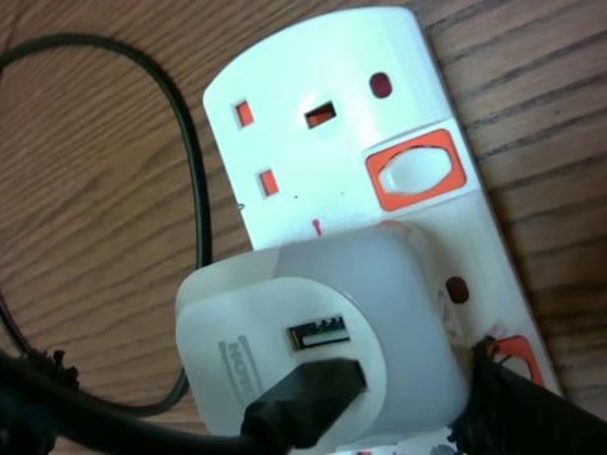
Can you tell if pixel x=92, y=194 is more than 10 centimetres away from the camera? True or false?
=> True
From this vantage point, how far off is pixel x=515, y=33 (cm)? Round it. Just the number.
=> 11
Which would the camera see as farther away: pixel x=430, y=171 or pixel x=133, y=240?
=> pixel x=133, y=240
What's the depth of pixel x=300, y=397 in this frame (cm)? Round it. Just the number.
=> 7
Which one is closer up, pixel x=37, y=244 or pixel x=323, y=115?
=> pixel x=323, y=115
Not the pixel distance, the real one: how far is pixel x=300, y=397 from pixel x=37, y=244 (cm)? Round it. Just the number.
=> 21
